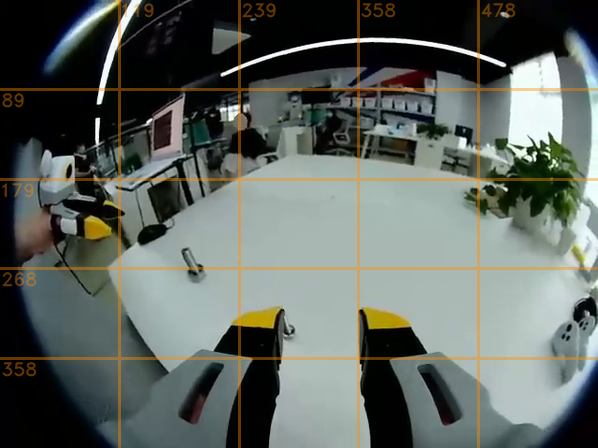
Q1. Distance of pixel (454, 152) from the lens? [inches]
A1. 129.1 inches

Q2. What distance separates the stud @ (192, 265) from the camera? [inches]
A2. 12.3 inches

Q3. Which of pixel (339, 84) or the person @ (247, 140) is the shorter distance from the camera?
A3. the person @ (247, 140)

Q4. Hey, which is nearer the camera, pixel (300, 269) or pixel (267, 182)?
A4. pixel (300, 269)

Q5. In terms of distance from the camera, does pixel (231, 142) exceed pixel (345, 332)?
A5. yes

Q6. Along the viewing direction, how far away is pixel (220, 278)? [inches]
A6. 13.2 inches

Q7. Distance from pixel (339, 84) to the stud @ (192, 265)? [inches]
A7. 242.4 inches

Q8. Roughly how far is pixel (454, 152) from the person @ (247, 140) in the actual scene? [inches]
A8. 159.8 inches

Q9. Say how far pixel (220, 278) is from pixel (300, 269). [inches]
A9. 6.1 inches

